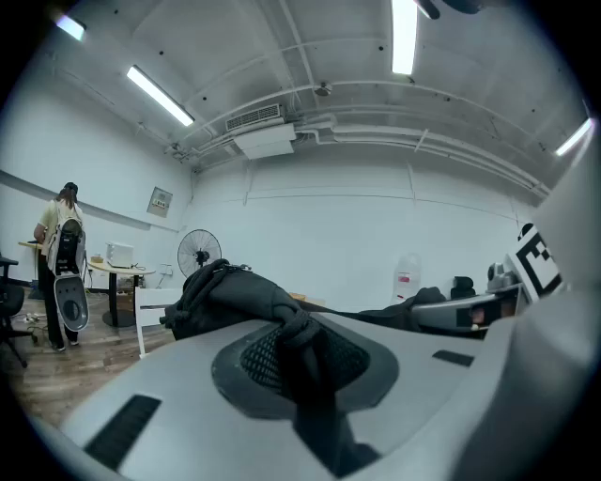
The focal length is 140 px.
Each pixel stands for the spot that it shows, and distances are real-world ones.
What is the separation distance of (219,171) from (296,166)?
1.885 meters

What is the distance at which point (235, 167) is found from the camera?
2659 mm

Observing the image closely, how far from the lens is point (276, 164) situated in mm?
2375

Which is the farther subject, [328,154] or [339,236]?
[328,154]

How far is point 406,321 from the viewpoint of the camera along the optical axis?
0.129 meters

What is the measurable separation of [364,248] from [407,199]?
3.173ft

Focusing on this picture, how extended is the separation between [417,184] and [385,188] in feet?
1.755

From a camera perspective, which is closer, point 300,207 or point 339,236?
point 339,236

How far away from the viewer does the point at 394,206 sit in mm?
1728

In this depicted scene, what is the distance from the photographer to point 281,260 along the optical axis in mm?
2017

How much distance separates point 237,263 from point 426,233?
112.71 inches

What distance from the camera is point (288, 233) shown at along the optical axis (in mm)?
2061

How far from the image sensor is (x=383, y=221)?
173.6 cm

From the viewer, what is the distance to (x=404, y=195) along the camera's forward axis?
1713 millimetres

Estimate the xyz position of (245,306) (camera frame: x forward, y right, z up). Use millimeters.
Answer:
(99, -41, -49)

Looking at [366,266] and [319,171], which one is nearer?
[366,266]

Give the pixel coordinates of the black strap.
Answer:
(302, 349)

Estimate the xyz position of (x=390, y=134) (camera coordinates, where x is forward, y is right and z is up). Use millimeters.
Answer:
(1514, 1266, 1507)
